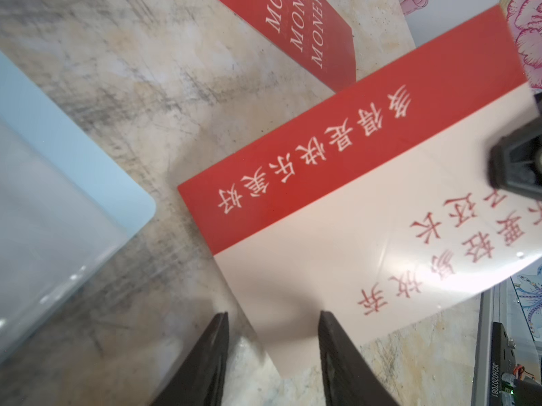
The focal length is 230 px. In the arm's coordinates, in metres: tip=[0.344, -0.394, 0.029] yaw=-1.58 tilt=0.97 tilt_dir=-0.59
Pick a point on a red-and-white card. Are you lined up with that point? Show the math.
Red-and-white card: pixel (351, 217)
Spot straight below the gripper: (272, 325)
Gap right in the picture ~ 0.010 m
Gap up in the picture ~ 0.039 m
Picture right, in the arm's axes = (cos(yaw), sin(yaw)) = (cos(-1.58), sin(-1.58)) = (-0.009, -1.000)
Picture up, in the arm's axes = (-sin(yaw), cos(yaw)) = (1.000, -0.009)
Move = gap right * picture right + gap up * picture up = 0.010 * (-0.009, -1.000) + 0.039 * (1.000, -0.009) = (0.039, -0.010) m
New position = tip + move = (0.344, -0.394) + (0.039, -0.010) = (0.383, -0.404) m
Length of the move = sqrt(0.039**2 + (-0.010)**2) = 0.040 m
Lined up (within 0.02 m)? 0.040 >= 0.02, so no
